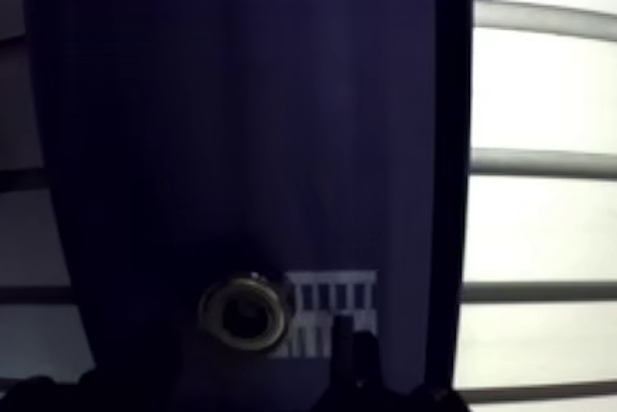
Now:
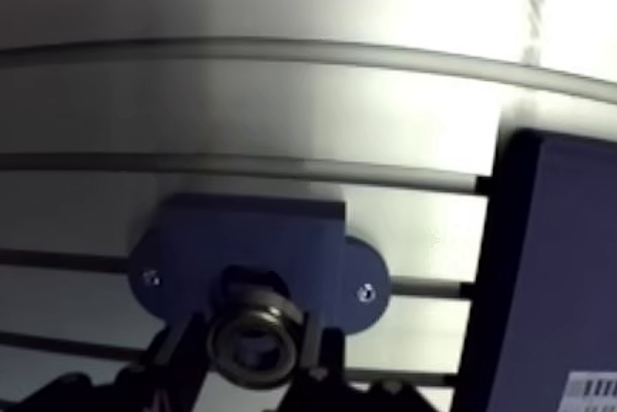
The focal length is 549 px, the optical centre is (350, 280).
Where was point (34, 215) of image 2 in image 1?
out of view
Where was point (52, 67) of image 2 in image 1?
out of view
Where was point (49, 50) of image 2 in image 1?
out of view
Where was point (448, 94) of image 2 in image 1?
out of view
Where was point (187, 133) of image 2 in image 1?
out of view
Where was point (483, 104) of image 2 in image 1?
out of view
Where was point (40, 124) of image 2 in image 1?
out of view
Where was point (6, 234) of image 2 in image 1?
out of view
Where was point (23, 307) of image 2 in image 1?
out of view
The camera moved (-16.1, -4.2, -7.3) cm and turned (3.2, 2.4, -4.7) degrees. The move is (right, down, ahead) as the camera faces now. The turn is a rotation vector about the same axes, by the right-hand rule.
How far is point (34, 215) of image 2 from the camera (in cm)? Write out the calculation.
Match in image 1: out of view, so can't triangulate
Depth by eye ≈ 23.2 cm
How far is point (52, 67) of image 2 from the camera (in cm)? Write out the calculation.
Match in image 1: out of view, so can't triangulate
Depth by eye ≈ 20.3 cm
